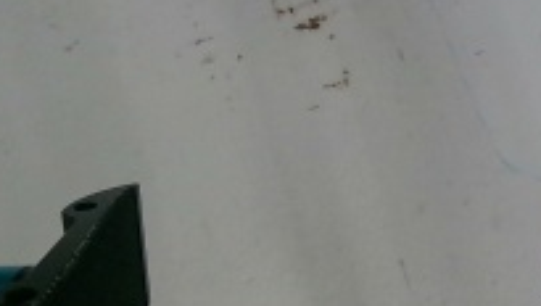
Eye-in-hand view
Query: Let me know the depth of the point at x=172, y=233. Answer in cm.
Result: 26.7cm
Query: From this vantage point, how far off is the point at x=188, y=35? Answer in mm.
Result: 289mm
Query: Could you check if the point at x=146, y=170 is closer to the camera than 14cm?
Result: No
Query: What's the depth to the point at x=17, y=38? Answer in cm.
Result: 29.0cm
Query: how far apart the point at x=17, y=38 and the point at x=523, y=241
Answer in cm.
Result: 26.5cm
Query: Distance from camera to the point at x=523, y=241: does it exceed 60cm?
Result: No
